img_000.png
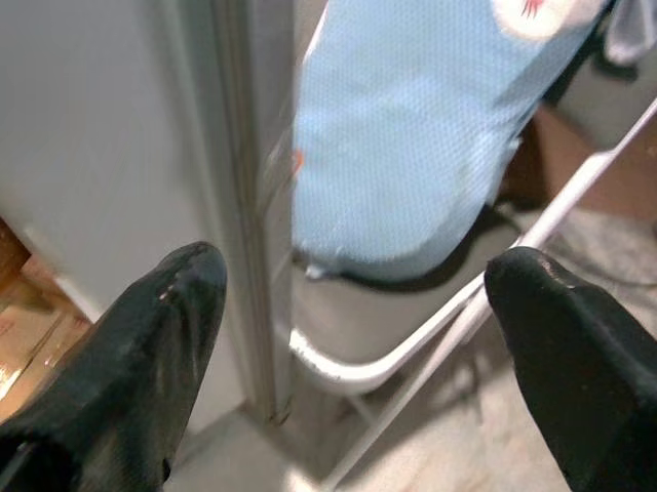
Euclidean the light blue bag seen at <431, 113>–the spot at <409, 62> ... 0.056 metres
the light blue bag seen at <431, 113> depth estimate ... 0.405 metres
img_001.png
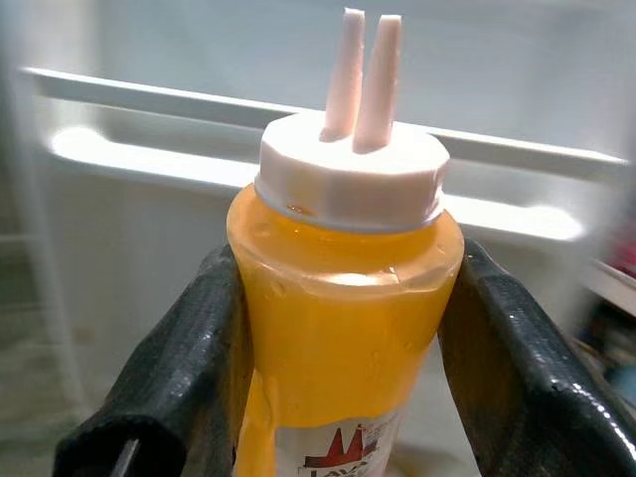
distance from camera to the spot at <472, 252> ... 0.079 metres
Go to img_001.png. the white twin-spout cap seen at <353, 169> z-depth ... 0.060 metres
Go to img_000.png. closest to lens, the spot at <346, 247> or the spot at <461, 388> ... the spot at <346, 247>
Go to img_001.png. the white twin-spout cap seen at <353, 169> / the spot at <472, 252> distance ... 0.034 metres
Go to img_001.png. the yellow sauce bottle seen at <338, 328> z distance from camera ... 0.067 metres
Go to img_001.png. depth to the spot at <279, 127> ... 0.072 metres
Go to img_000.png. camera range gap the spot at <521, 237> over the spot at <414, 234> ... 0.079 metres
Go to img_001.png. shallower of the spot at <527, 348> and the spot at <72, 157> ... the spot at <527, 348>
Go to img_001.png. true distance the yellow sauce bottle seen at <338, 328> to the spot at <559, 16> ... 0.249 metres
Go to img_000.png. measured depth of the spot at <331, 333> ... 0.438 metres
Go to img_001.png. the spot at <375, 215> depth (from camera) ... 0.063 metres
